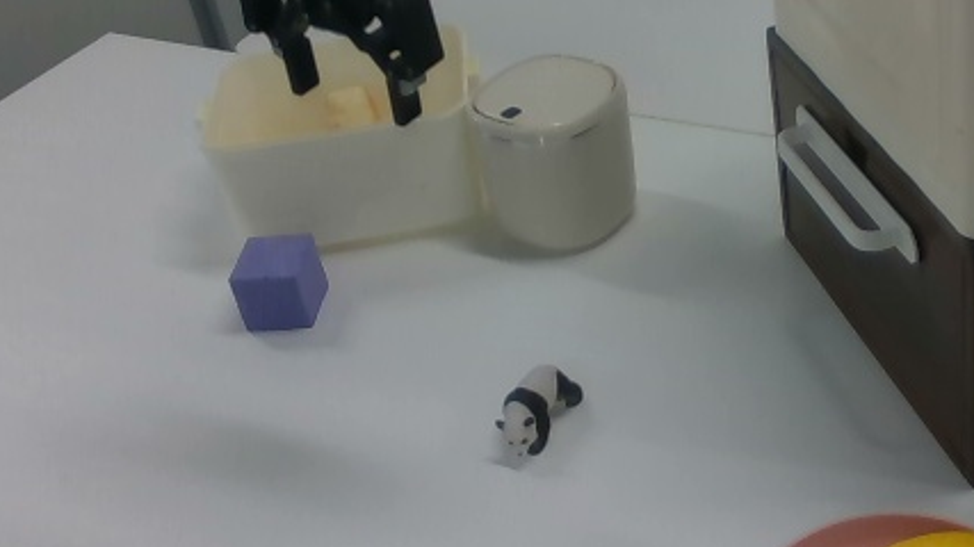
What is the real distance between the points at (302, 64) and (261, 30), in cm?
3.6
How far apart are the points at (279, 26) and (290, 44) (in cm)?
2.6
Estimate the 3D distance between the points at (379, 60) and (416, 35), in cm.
3.6
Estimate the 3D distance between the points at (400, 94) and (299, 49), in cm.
9.4
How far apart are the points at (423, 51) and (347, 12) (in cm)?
5.3
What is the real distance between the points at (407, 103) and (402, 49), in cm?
4.8
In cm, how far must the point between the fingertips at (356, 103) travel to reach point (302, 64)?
4.9
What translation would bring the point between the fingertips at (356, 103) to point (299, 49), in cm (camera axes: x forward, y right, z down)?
0.2, -4.0, -3.8
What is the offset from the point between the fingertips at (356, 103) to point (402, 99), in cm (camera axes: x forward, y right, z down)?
-4.0, 3.8, 0.0
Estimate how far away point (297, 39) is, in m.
0.946
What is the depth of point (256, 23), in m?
0.937
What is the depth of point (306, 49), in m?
0.955
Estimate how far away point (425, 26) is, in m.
0.876
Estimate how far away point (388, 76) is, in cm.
89.3
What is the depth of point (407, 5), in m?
0.860
